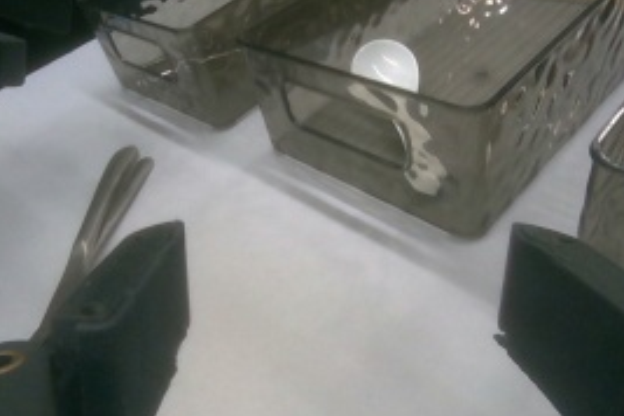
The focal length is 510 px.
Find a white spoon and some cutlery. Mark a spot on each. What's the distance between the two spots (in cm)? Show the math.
White spoon: at (386, 61), depth ≈ 33.0 cm
Cutlery: at (94, 213), depth ≈ 31.1 cm
Offset across the image ≈ 20.8 cm
Depth offset = 33.0 - 31.1 = 1.9 cm
Total distance = sqrt(offset across the image^2 + depth offset^2) = sqrt(20.8^2 + 1.9^2) = 20.9 cm
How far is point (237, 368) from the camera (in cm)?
22.4
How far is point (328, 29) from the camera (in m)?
0.32
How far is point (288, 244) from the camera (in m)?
0.27
